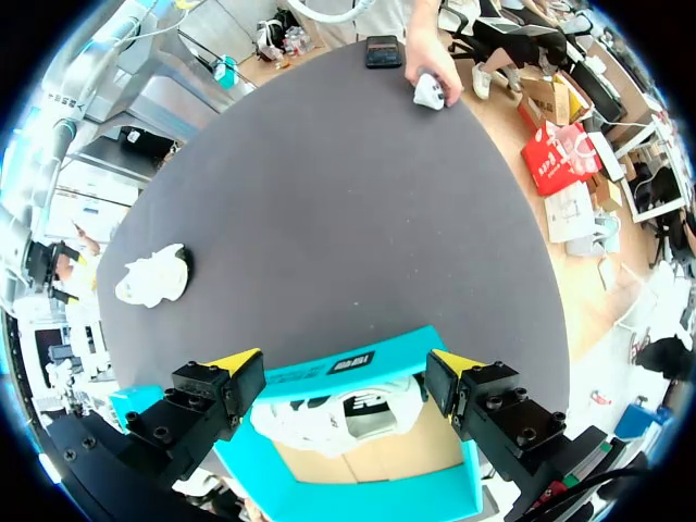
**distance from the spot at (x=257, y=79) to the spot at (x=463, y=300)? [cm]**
Around 220.2 centimetres.

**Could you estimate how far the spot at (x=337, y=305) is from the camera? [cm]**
Around 34.5 centimetres.

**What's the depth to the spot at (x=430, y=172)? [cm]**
Around 32.4 centimetres.

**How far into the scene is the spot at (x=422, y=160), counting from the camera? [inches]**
Around 12.9 inches.

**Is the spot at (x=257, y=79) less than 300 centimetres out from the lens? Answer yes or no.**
Yes.

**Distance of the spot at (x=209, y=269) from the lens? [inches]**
Around 16.3 inches.

